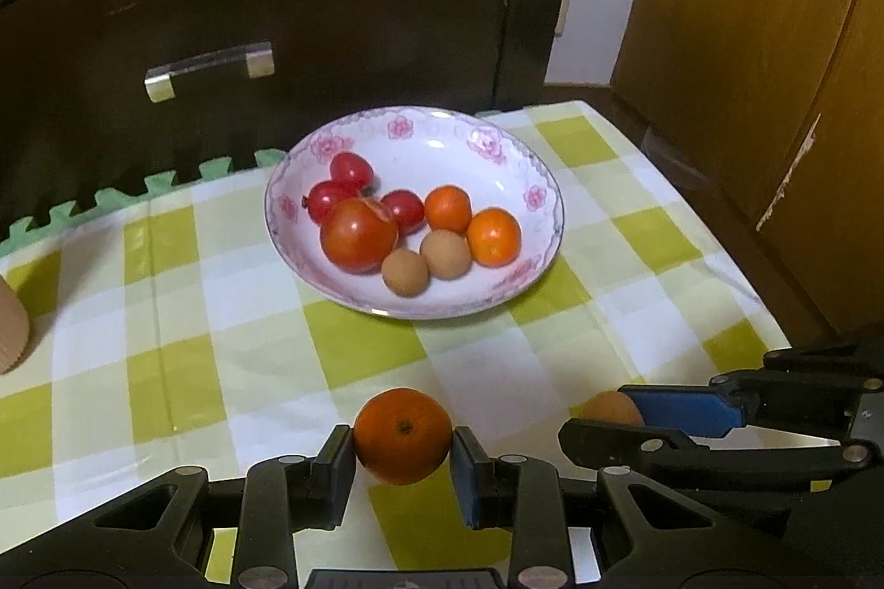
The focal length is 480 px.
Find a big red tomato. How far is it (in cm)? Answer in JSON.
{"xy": [359, 233], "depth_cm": 25.3}
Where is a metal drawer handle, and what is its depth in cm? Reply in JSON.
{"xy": [253, 56], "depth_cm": 27.1}
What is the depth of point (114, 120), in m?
0.282
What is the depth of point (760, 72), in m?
0.492
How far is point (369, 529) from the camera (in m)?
0.209
